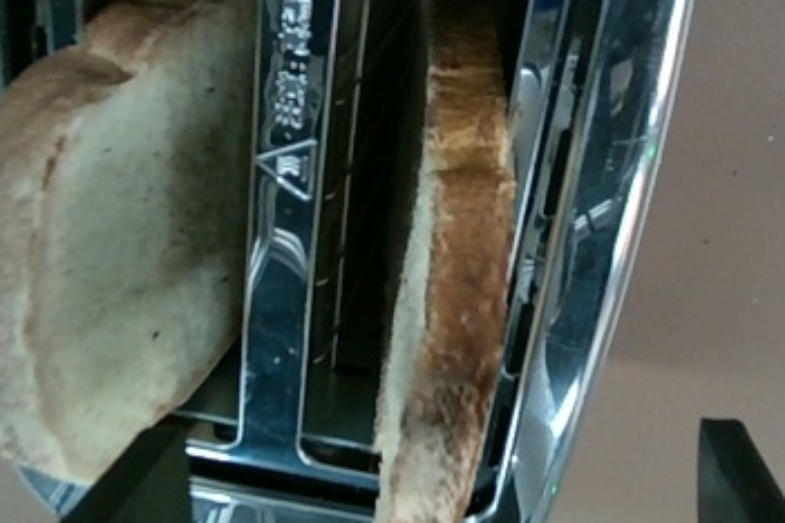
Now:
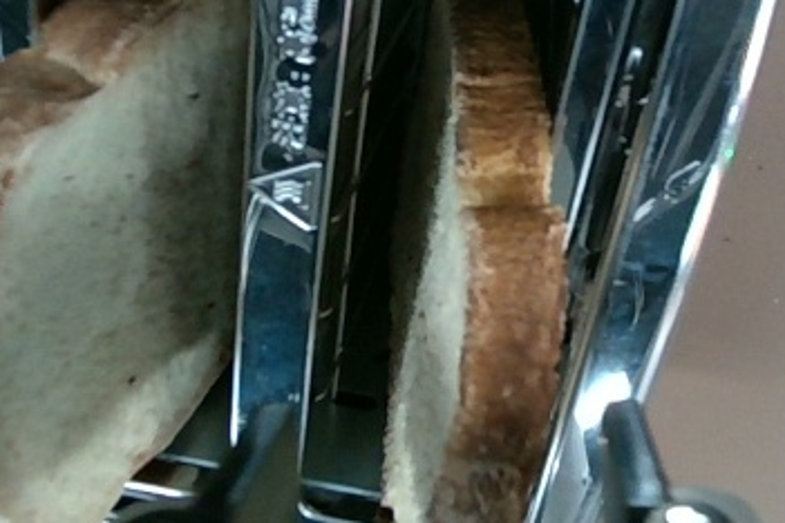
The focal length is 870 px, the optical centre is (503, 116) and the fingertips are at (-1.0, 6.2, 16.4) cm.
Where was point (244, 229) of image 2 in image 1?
[252, 200]
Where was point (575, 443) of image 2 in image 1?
[541, 389]
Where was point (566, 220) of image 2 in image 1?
[517, 182]
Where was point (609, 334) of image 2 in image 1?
[564, 288]
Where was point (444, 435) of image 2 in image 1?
[414, 356]
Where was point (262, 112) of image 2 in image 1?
[267, 98]
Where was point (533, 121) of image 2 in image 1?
[492, 103]
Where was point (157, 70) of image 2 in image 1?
[180, 65]
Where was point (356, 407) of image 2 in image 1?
[354, 376]
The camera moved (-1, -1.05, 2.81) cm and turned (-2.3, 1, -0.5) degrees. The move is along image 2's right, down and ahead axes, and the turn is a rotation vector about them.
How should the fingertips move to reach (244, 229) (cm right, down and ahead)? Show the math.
Match in image 1: (252, 200)
Lens distortion: small
With the camera's turn undone = (252, 200) rotated by (2.3, -1, 0.5) degrees = (236, 163)
Disparity in y = 163 - 229 = -66 px
Pixels from centre = 163 - 116 = 47 px
Depth = (focal length * move down - pixels from centre * move ahead) / disparity = (870 * (-1.05) - 47 * 2.81) / (-66) = (-913.5 - 132.07) / (-66) = -1045.57 / (-66) = 15.8 cm
Right of the camera = (x - centre x) * depth / focal length = (244 - 503) * 15.8 / 870 = -4.7 cm
Down from the camera = (y - centre y) * depth / focal length = (229 - 116) * 15.8 / 870 = 2.1 cm
Offset = (right, down, depth) - fingertips = (-4.7, 2.1, 15.8) - (-1.0, 6.2, 16.4) = (-3.7, -4.1, -0.6) cm
Would the fingertips close on that exact spot? no
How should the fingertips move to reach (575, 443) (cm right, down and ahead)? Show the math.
Match in image 1: (541, 389)
Lens distortion: small
With the camera's turn undone = (541, 389) rotated by (2.3, -1, 0.5) degrees = (523, 351)
Disparity in y = 351 - 443 = -92 px
Pixels from centre = 351 - 116 = 235 px
Depth = (focal length * move down - pixels from centre * move ahead) / disparity = (870 * (-1.05) - 235 * 2.81) / (-92) = (-913.5 - 660.35) / (-92) = -1573.85 / (-92) = 17.1 cm
Right of the camera = (x - centre x) * depth / focal length = (575 - 503) * 17.1 / 870 = 1.4 cm
Down from the camera = (y - centre y) * depth / focal length = (443 - 116) * 17.1 / 870 = 6.4 cm
Offset = (right, down, depth) - fingertips = (1.4, 6.4, 17.1) - (-1.0, 6.2, 16.4) = (2.4, 0.2, 0.7) cm
Would the fingertips close on that exact spot? maybe
